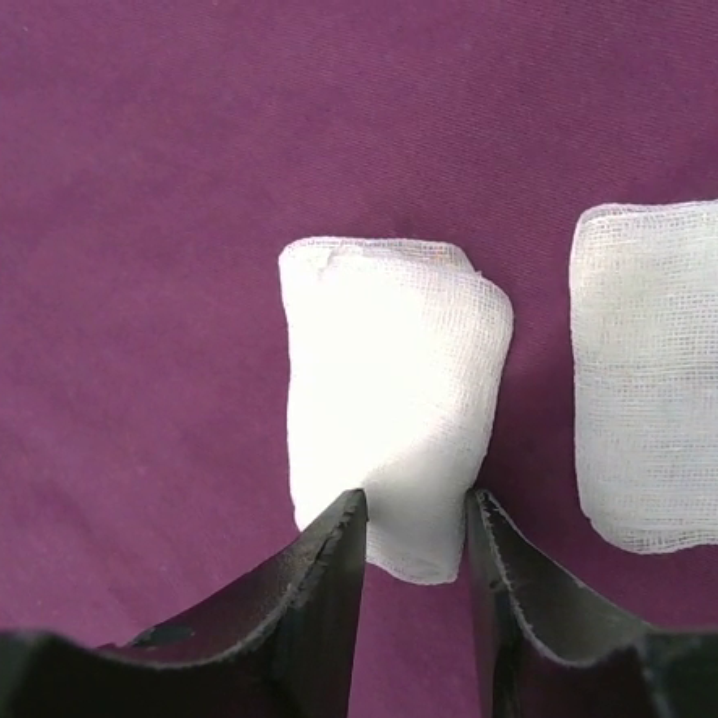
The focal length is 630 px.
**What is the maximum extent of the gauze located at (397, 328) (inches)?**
It measures roughly 3.1 inches.

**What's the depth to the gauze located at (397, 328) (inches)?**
That's 5.4 inches.

